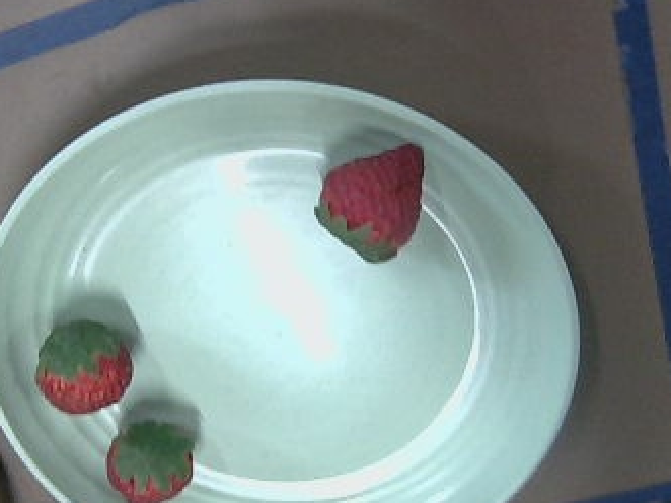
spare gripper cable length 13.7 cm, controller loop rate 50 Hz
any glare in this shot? Yes, there's a bright washed-out streak of glare across the middle of the plate.
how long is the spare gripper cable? The spare gripper cable is 13.7 cm long.
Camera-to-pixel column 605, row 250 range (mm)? roughly 319mm
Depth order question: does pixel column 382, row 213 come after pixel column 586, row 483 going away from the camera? no
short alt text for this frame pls Three strawberries on a pale mint plate
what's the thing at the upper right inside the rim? a strawberry, possibly fake
